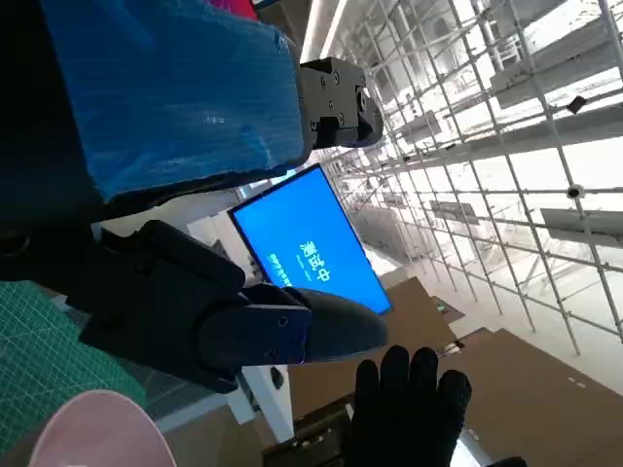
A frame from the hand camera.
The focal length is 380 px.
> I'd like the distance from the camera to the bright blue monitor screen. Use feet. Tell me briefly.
Roughly 4.2 ft from the viewpoint.
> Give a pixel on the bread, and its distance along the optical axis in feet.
I don't see any bread in this image.
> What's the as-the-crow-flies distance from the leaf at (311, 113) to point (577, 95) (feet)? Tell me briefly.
The camera can't see the leaf from here.
